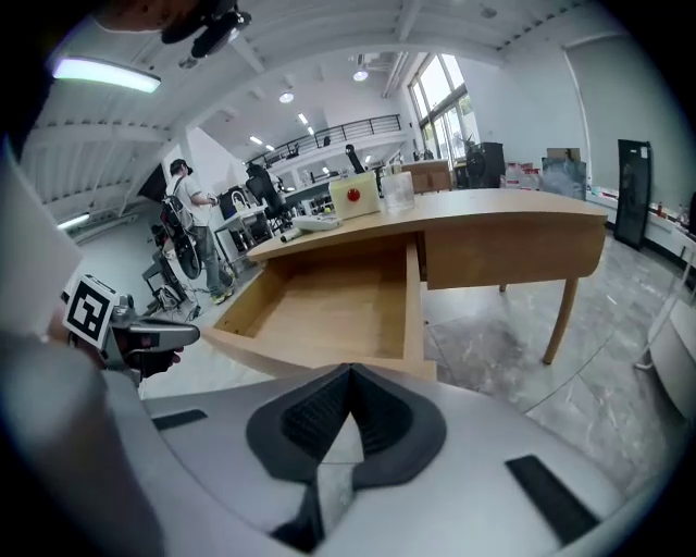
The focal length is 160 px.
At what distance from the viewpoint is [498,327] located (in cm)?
48.7

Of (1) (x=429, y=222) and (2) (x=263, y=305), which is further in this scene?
(2) (x=263, y=305)

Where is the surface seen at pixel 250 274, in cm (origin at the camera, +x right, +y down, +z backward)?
(-137.0, -10.3, -204.2)

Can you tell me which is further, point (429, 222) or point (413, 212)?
point (413, 212)

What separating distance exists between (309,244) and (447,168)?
220.2 centimetres

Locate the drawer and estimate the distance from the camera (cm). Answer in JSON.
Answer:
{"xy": [327, 310], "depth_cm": 28.7}

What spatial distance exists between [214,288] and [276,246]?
1863mm

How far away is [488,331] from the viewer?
495mm

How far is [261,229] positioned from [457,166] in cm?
417.5

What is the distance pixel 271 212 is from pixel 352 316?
2587 millimetres

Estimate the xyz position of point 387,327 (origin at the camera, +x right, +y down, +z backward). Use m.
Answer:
(0.051, 0.064, -0.224)

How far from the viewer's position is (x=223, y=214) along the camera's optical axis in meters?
2.158

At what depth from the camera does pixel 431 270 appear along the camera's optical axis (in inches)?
10.12

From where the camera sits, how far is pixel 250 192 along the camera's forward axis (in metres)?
2.113

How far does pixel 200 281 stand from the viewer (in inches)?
73.35

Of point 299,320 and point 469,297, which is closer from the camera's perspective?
point 299,320

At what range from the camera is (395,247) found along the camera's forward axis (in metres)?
0.361

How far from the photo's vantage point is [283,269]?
0.424 m
